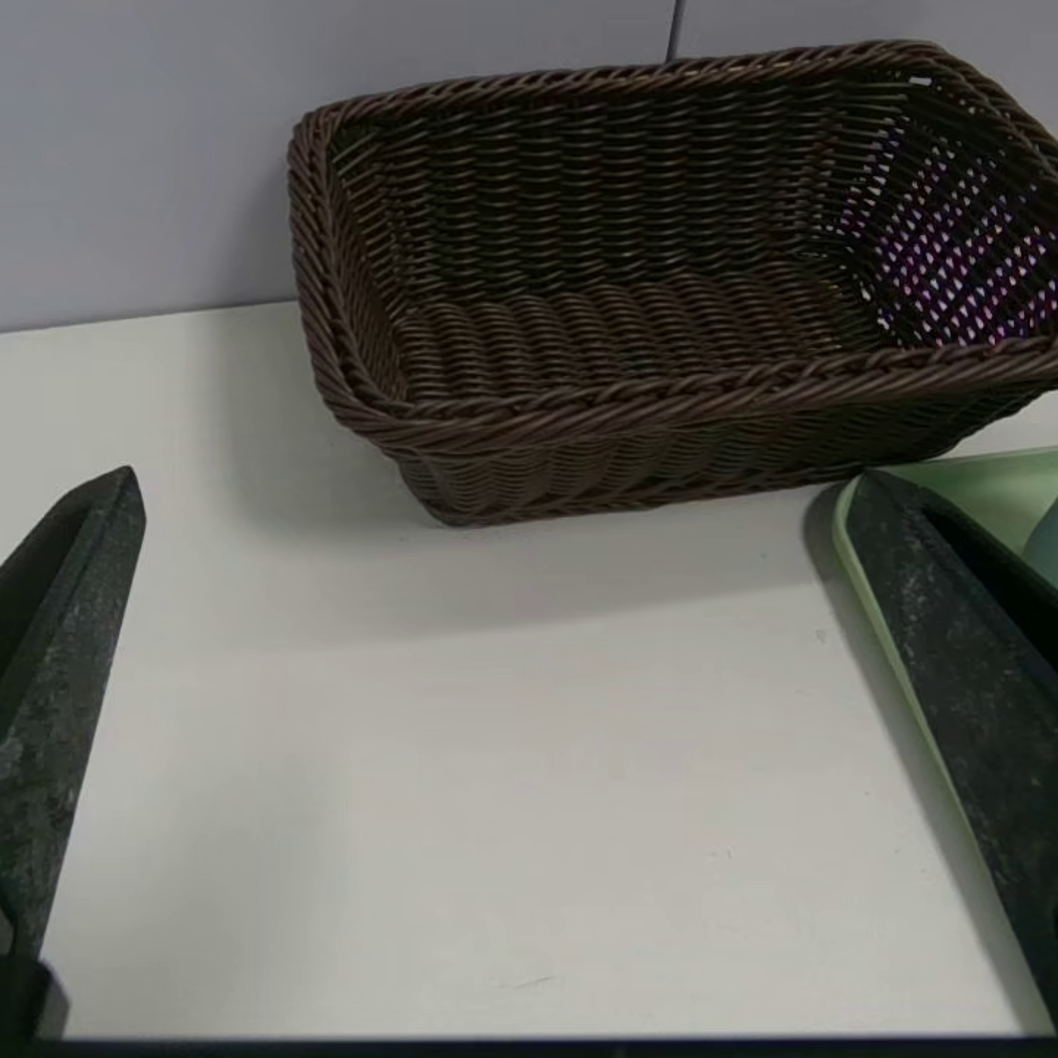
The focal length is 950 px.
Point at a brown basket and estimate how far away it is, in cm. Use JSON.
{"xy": [685, 281], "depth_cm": 46.7}
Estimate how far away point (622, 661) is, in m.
0.353
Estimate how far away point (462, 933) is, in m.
0.297
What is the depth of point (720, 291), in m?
0.461
